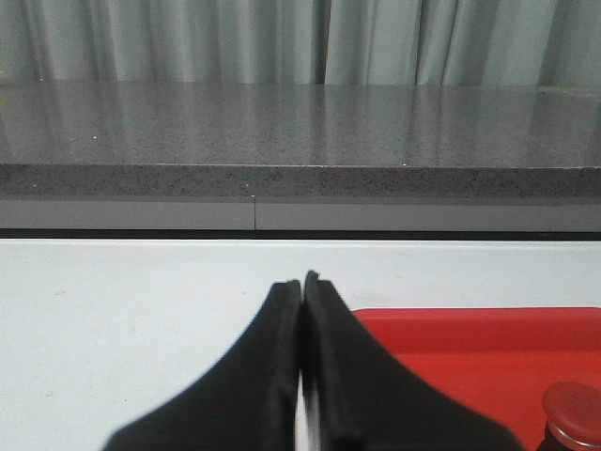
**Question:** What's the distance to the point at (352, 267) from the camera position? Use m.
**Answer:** The depth is 0.510 m.

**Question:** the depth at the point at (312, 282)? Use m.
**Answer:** About 0.119 m from the camera.

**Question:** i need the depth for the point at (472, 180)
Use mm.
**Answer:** Depth: 533 mm.

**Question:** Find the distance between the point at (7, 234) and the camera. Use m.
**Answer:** It's roughly 0.561 m from the lens.

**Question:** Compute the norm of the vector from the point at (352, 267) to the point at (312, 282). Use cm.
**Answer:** About 39.8 cm.

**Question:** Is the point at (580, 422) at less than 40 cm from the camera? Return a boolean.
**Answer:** True

